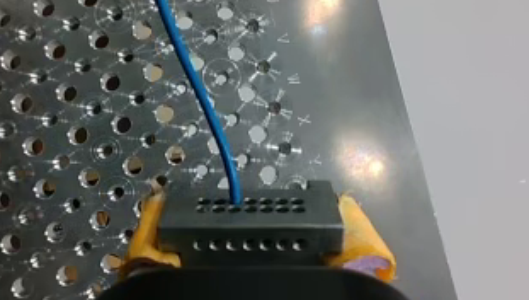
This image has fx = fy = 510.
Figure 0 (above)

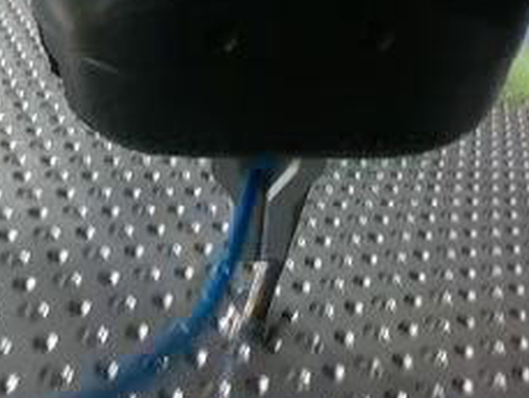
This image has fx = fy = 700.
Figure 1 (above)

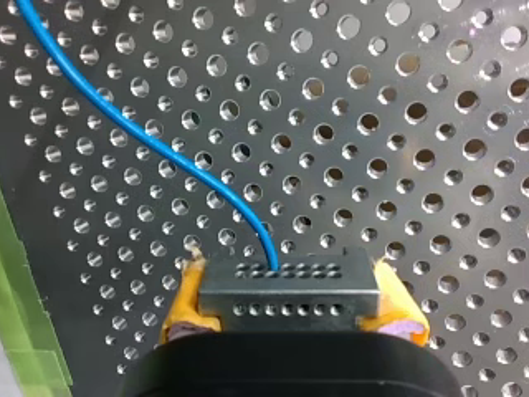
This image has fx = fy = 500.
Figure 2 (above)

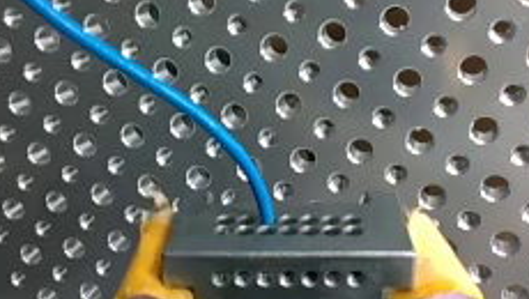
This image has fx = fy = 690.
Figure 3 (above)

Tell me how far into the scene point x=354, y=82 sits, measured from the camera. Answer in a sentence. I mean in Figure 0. I'd say 246mm.
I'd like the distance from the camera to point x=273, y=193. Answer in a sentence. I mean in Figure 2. I'd estimate 236mm.
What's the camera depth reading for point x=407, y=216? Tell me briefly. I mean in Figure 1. Estimated at 340mm.
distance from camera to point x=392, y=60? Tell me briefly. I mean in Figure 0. Looks like 248mm.
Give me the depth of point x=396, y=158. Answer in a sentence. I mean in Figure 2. I'd estimate 216mm.
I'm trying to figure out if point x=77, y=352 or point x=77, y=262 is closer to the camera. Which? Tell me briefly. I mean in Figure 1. Closer: point x=77, y=352
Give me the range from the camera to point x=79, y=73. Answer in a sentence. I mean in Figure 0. Its depth is about 230mm.
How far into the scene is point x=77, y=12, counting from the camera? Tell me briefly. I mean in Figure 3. Estimated at 240mm.
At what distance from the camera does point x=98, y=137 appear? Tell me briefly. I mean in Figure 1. 325mm, roughly.
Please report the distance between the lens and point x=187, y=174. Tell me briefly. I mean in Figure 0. Roughly 235mm.
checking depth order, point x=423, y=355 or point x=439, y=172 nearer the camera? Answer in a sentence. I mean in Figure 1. I'd say point x=423, y=355.
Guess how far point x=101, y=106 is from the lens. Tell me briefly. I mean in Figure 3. Depth: 250mm.
